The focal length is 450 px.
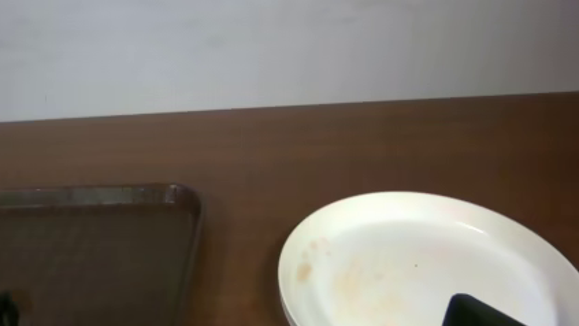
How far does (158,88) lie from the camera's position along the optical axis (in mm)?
597

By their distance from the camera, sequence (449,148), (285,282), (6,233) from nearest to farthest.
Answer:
(285,282) < (6,233) < (449,148)

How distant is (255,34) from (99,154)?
0.247 metres

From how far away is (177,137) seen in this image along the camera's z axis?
547 millimetres

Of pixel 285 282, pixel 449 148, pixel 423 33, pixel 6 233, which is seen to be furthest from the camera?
pixel 423 33

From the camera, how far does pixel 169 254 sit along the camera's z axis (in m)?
0.362

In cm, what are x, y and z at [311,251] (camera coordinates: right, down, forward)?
(1.5, 6.6, 34.1)

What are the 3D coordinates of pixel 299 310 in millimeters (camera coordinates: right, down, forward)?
(5, 96, 297)

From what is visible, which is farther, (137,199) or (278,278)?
(137,199)

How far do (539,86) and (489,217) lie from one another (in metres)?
0.332

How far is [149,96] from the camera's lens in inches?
23.75

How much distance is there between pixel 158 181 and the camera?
46.1 centimetres

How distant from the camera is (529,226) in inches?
15.26

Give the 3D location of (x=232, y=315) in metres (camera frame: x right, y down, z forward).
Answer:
(-0.041, 0.106, 0.308)

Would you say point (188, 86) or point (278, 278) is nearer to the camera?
point (278, 278)

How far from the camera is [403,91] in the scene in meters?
0.607

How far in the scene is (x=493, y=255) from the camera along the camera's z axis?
1.122 feet

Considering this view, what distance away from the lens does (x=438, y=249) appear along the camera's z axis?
13.77 inches

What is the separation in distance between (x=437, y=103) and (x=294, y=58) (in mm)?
193

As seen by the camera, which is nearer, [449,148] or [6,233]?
[6,233]

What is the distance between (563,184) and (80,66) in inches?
22.56

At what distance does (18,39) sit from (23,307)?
0.407 meters

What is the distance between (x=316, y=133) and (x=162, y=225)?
229 mm
